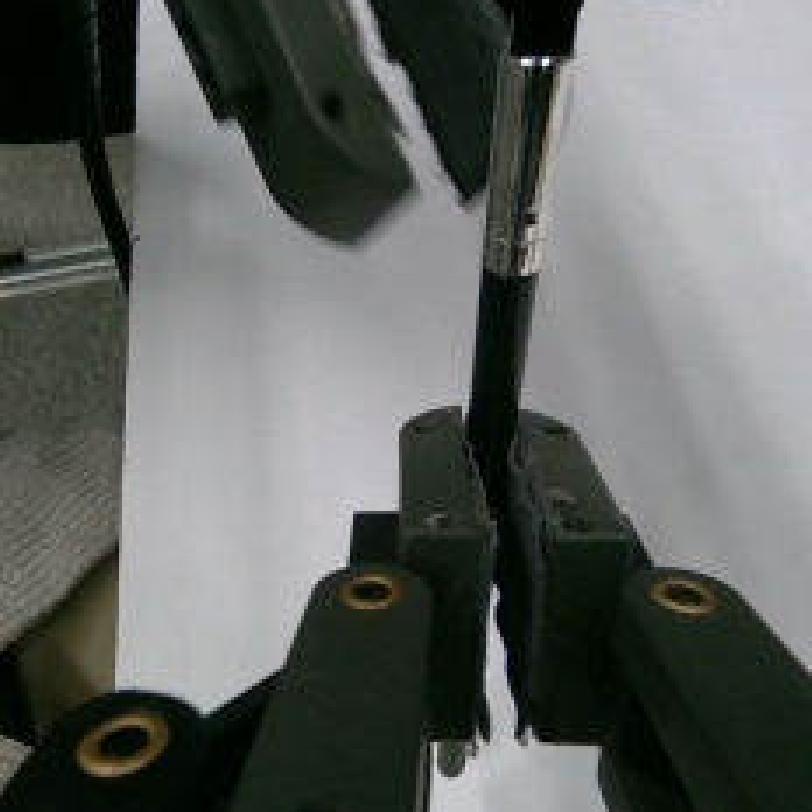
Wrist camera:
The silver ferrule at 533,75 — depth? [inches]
2.8 in.

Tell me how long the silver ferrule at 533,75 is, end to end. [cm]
2.2 cm.

